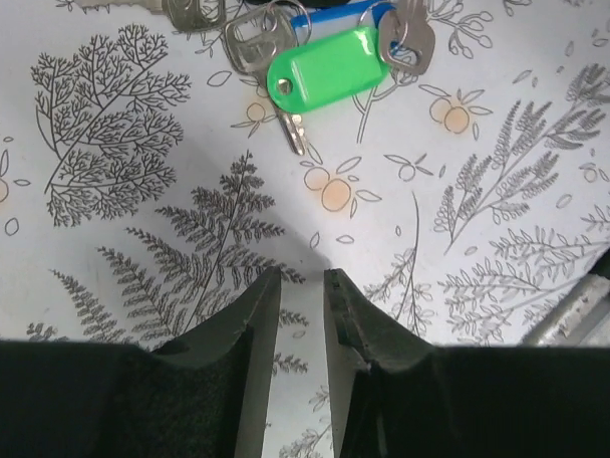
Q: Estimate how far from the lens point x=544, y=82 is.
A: About 15.9 centimetres.
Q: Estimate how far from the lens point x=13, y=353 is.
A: About 3.3 centimetres.
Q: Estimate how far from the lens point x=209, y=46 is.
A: About 14.0 centimetres.
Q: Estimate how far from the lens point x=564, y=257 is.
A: About 17.0 centimetres.
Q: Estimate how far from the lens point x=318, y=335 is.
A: About 15.9 centimetres.
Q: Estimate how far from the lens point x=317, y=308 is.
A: About 15.8 centimetres.
